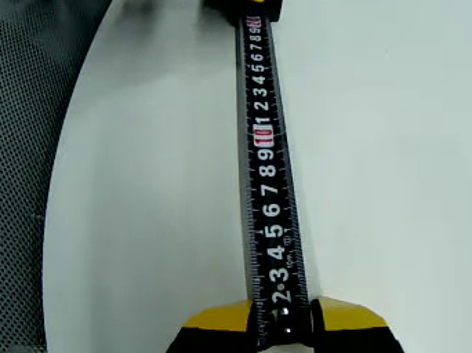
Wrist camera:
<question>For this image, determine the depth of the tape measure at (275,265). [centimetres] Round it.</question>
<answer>12 centimetres.</answer>
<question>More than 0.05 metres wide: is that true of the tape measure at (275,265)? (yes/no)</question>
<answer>No.</answer>
